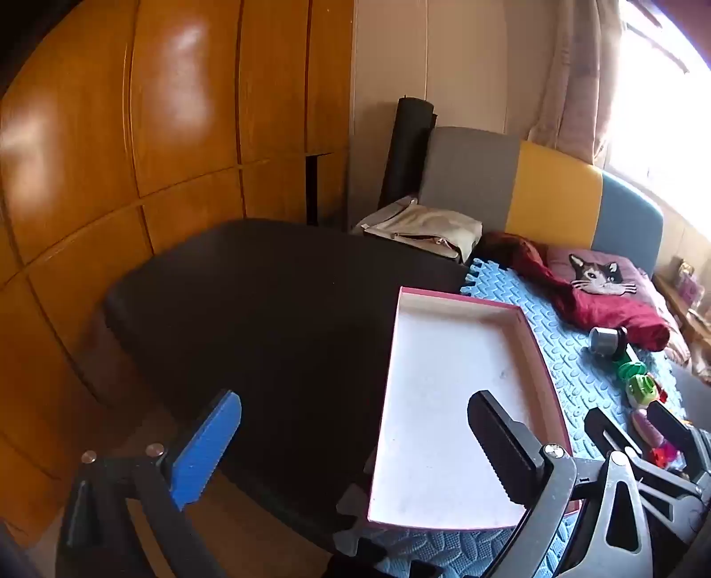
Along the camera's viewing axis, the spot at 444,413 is 25 centimetres out.
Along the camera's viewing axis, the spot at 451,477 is 19 centimetres out.
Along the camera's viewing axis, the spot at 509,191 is 85 centimetres out.
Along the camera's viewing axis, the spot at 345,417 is 26 centimetres out.
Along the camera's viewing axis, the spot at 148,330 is 36 centimetres out.
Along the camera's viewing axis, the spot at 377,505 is 18 centimetres out.
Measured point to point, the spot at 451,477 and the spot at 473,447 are 4 centimetres apart.
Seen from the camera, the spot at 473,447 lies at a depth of 22 centimetres.
